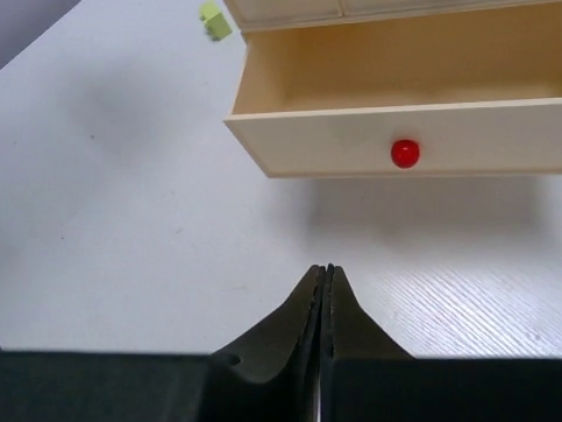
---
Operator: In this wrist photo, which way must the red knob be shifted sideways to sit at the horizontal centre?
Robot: Left.
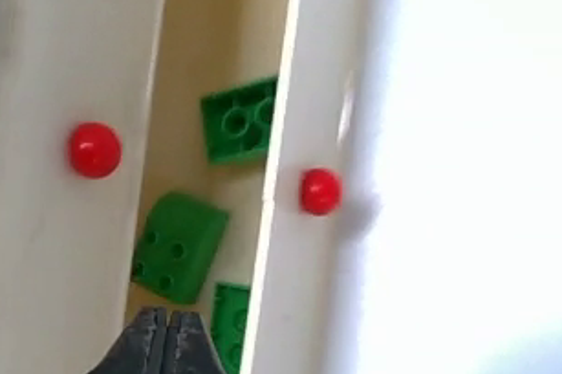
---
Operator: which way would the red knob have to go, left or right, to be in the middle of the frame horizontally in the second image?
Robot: Right.
